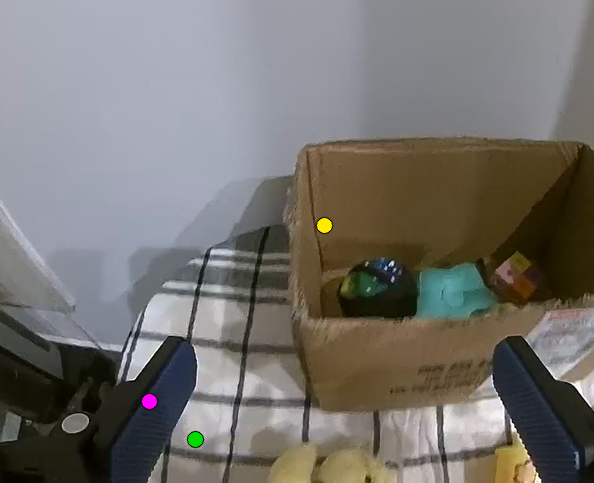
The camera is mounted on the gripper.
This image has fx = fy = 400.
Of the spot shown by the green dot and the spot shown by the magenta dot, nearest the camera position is the spot shown by the magenta dot.
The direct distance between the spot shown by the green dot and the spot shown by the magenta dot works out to 24.4 centimetres.
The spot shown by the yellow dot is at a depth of 32.6 centimetres.
